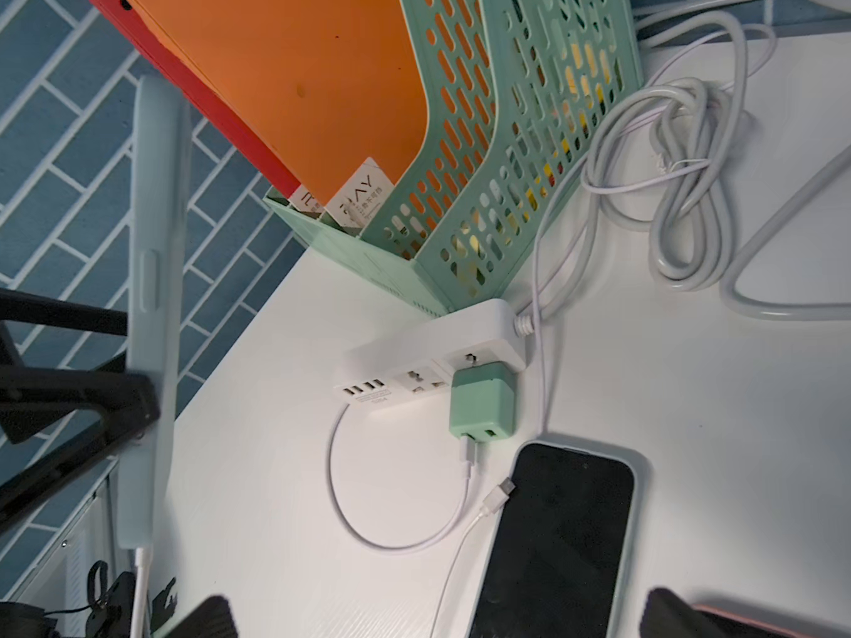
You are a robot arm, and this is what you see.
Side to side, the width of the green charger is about 4.4 centimetres.
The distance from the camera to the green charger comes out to 28.4 centimetres.
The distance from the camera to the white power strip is 31.5 centimetres.
